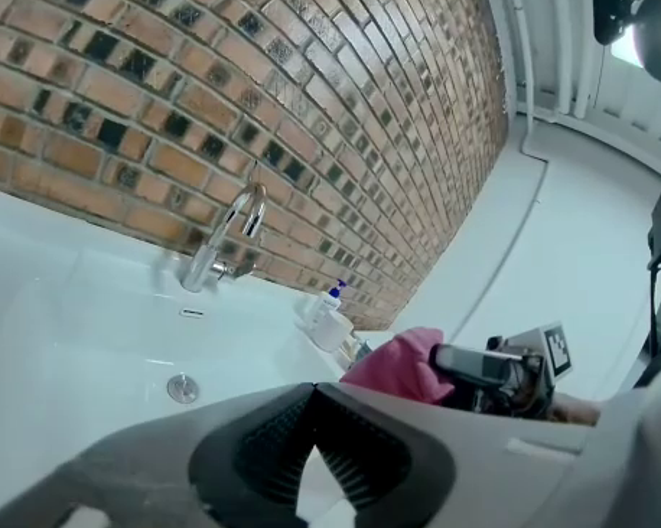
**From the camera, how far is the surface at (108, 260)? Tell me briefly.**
Looks like 27.9 cm.

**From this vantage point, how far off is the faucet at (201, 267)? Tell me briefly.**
Depth: 39.0 cm.

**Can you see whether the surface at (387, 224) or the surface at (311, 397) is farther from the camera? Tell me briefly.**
The surface at (387, 224) lies farther out.

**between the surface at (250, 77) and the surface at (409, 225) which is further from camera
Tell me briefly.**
The surface at (409, 225) is deeper.

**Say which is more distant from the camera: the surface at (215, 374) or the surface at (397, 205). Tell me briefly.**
That would be the surface at (397, 205).

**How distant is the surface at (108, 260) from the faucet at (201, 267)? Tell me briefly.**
Estimated: 18.0 cm.

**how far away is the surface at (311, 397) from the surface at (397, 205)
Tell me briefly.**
Just about 84.4 cm.

